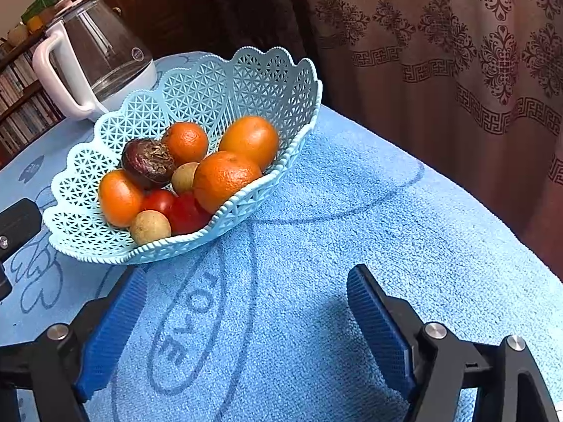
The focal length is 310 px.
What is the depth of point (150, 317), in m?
0.160
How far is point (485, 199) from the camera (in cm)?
54.5
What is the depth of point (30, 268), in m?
0.239
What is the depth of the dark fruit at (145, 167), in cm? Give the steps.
True size: about 3.3 cm
Endpoints: (139, 186), (155, 140)
Apparent size = sqrt((155 - 139)^2 + (186 - 140)^2) = 49 px
Distance = focal length * true size / apparent size = 310 * 3.3 / 49 = 20.9 cm
